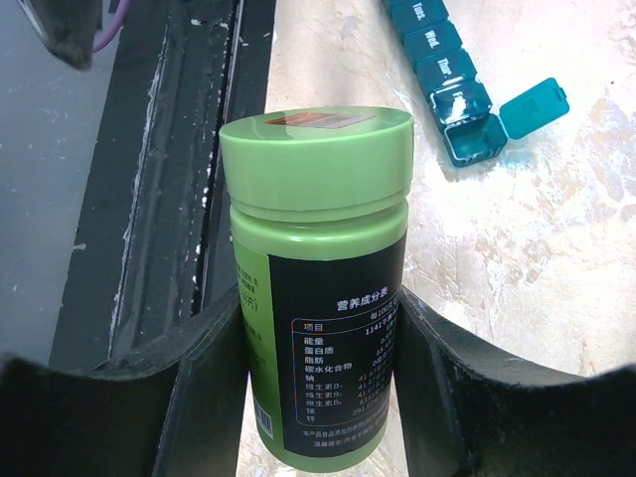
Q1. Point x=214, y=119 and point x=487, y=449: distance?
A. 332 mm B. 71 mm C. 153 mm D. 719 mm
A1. A

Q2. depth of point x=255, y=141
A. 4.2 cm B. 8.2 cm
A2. B

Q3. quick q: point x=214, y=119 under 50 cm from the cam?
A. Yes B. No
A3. A

